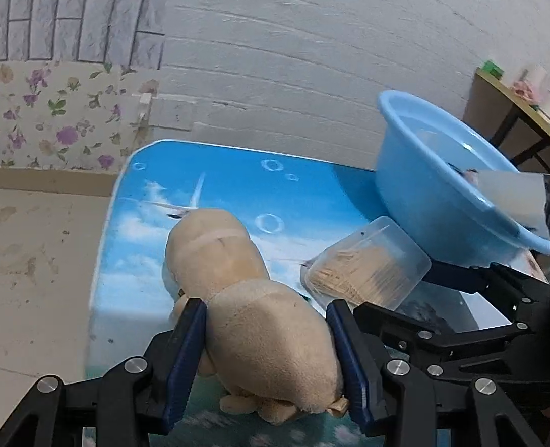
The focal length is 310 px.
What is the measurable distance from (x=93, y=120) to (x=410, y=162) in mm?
787

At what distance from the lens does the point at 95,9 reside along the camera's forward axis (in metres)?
0.483

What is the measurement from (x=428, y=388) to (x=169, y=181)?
23.1cm

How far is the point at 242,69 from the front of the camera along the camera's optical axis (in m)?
0.686

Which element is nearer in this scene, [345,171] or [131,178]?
[131,178]

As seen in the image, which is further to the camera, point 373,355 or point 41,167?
point 41,167

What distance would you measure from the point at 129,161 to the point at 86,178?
0.735 m

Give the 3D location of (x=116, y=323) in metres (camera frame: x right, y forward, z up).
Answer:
(-0.087, 0.149, -0.055)

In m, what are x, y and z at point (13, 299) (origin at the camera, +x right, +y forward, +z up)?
(-0.673, 0.570, -0.196)

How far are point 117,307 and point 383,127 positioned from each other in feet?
2.980

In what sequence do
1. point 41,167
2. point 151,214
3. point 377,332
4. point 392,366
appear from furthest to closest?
1. point 41,167
2. point 151,214
3. point 377,332
4. point 392,366

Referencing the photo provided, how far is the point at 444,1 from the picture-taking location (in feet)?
1.882

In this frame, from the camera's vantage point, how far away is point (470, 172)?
0.214 metres

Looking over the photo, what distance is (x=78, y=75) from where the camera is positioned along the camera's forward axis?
1.936ft

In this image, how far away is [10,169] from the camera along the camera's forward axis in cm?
70.8

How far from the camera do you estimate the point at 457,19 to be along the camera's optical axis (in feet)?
2.016

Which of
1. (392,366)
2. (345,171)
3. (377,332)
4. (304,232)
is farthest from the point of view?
(345,171)

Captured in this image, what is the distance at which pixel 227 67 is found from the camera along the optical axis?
26.46 inches

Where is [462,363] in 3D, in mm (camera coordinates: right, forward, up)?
(80, 104, -59)

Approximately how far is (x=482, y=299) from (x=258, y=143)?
72.1cm

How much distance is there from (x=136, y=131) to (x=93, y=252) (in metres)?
0.354

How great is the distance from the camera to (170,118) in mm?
747

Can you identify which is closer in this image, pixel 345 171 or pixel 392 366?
pixel 392 366
